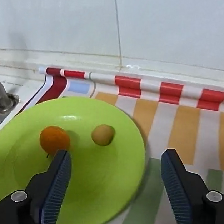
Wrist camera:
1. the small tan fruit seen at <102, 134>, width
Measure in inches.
1.1 inches
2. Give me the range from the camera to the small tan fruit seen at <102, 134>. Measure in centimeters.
28.4 centimeters
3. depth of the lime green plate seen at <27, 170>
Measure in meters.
0.265 meters
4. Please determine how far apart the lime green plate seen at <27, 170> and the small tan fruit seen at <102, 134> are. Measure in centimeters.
11.4 centimeters
